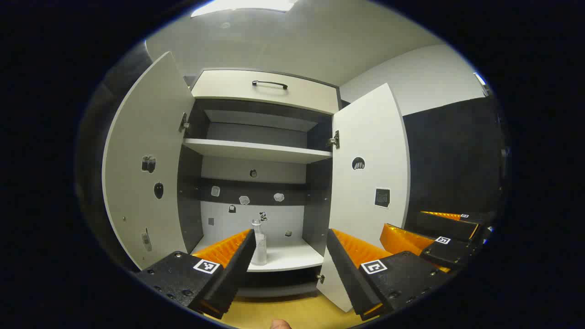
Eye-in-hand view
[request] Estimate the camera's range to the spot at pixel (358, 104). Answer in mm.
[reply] 373 mm
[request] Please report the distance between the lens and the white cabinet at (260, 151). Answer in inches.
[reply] 17.8 in
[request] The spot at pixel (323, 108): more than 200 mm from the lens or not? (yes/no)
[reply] Yes
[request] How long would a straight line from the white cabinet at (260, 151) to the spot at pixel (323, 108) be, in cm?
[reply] 28.0 cm
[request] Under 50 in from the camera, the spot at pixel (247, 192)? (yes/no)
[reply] Yes
